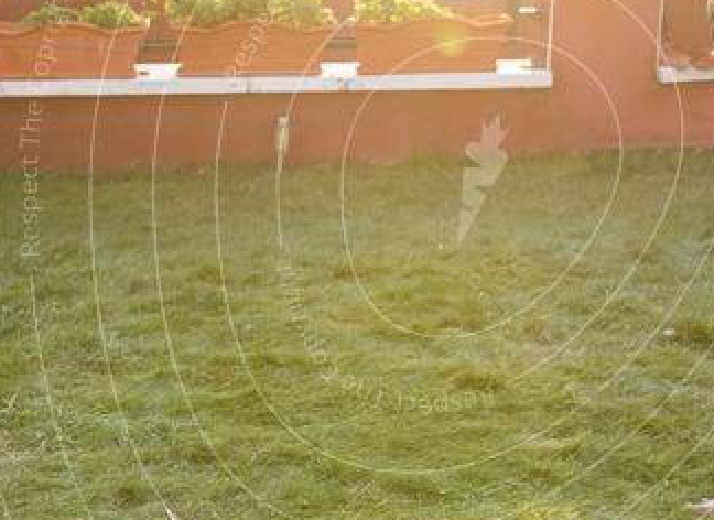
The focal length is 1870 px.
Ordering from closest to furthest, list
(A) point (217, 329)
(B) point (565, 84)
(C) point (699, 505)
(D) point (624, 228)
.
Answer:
(C) point (699, 505), (A) point (217, 329), (D) point (624, 228), (B) point (565, 84)

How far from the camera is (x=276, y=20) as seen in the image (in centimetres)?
853

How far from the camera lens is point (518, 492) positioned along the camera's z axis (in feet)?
14.9

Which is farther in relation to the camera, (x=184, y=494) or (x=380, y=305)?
(x=380, y=305)

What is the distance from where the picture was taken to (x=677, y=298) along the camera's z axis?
6303mm

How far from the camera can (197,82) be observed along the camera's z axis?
834 cm

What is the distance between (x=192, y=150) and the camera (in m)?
8.41

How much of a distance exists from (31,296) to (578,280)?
74.1 inches

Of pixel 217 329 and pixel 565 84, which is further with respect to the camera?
pixel 565 84

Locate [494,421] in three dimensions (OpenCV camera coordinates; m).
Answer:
(0.38, 0.44, 5.09)

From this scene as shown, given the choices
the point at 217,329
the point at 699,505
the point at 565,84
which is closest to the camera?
the point at 699,505

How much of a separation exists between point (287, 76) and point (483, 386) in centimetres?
333

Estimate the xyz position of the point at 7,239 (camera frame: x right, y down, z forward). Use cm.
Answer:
(-130, -8, 705)

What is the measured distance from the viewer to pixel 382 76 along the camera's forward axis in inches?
336

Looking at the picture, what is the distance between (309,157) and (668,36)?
6.54ft

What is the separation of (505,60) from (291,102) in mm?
1145

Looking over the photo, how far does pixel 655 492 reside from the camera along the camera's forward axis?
4.51 meters

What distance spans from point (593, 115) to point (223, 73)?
1797 millimetres

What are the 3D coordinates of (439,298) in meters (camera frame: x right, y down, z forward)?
(0.28, 0.13, 6.31)

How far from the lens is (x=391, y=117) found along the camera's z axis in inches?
337

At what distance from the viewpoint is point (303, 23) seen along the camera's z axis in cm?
855

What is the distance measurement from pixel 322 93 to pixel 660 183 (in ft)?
5.16
